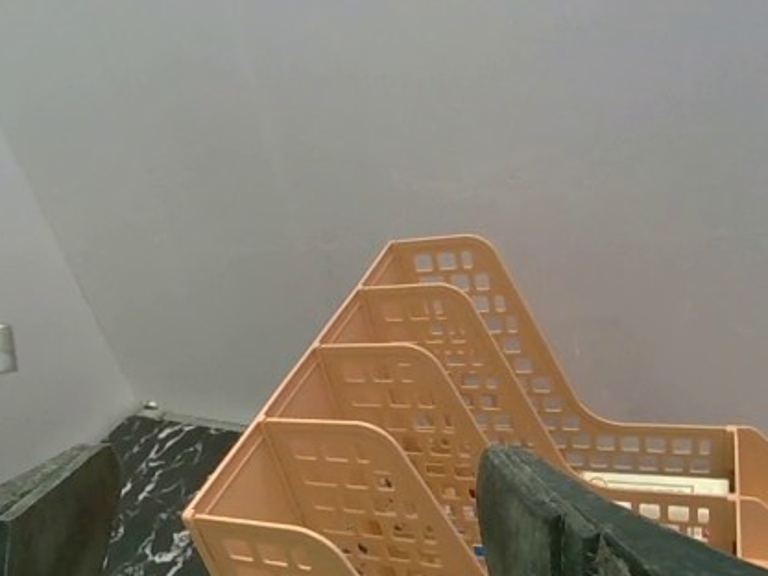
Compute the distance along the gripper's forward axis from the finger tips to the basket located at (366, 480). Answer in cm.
13.8 centimetres
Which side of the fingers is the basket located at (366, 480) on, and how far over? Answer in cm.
right by 3.1 centimetres
